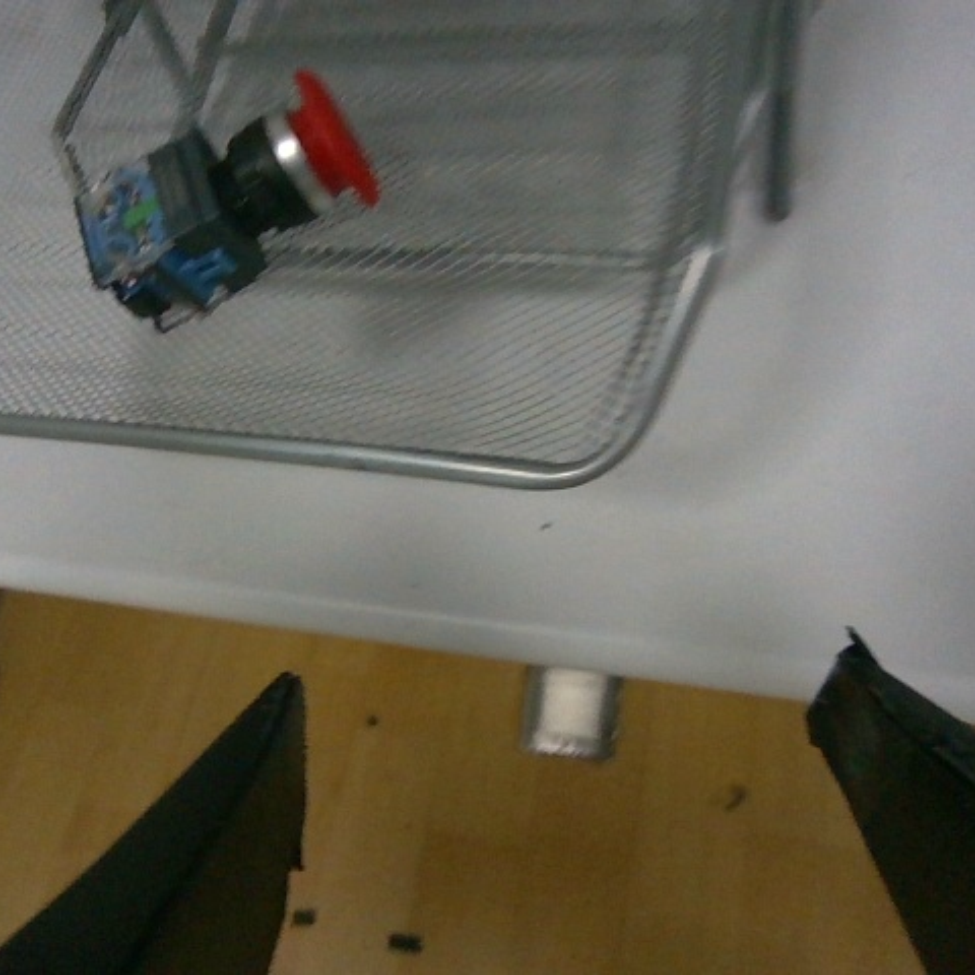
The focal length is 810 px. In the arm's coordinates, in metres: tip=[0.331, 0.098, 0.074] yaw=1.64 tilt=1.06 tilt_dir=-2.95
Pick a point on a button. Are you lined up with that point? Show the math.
Button: at (210, 193)
Where the gripper would land, going straight down: (644, 929)
Gap right in the image ≈ -0.085 m
Gap up in the image ≈ 0.146 m
Image right, in the arm's axes = (cos(yaw), sin(yaw)) = (cos(1.64), sin(1.64)) = (-0.069, 0.998)
Image up, in the arm's axes = (-sin(yaw), cos(yaw)) = (-0.998, -0.069)
Move = gap right × image right + gap up × image up = -0.085 × (-0.069, 0.998) + 0.146 × (-0.998, -0.069) = (-0.140, -0.095) m
Goal = tip + move = (0.331, 0.098) + (-0.140, -0.095) = (0.191, 0.003) m
Length of the move = √((-0.140)² + (-0.095)²) = 0.169 m
Lined up (within 0.02 m)? 0.169 ≥ 0.02, so no
